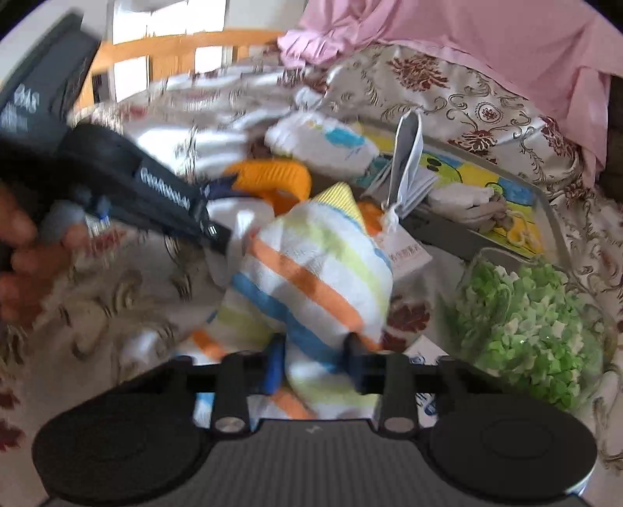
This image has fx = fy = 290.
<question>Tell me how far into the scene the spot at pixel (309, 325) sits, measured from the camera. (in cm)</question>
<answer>12.9 centimetres.</answer>
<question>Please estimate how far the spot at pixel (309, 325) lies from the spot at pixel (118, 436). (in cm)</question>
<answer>9.5 centimetres.</answer>
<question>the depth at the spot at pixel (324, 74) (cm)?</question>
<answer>54.9 centimetres.</answer>
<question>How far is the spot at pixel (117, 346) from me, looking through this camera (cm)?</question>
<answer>13.6 centimetres.</answer>
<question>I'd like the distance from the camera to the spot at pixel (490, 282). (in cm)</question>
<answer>18.8 centimetres.</answer>
